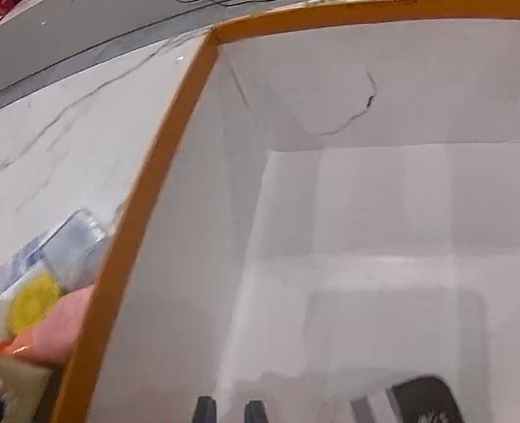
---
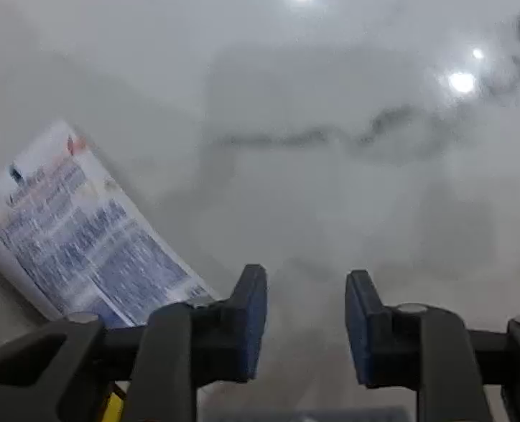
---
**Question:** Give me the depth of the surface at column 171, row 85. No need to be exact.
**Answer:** around 21 centimeters

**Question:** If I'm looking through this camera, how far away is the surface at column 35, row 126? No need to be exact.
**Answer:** around 20 centimeters

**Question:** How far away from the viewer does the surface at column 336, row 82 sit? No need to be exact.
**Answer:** around 22 centimeters

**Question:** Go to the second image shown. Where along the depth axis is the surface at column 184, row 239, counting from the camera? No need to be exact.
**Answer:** around 19 centimeters

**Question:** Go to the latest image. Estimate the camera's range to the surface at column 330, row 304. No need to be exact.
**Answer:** around 19 centimeters

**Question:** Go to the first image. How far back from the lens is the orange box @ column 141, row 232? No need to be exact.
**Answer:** around 19 centimeters

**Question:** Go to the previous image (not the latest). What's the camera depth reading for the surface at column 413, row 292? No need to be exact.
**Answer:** around 25 centimeters

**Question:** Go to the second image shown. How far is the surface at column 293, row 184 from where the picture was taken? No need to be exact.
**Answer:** around 20 centimeters

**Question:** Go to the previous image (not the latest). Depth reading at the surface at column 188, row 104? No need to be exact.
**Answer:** around 25 centimeters

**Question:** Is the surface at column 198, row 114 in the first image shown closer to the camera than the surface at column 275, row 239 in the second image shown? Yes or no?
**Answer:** no

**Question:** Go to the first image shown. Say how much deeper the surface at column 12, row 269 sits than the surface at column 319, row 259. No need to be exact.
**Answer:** around 7 centimeters

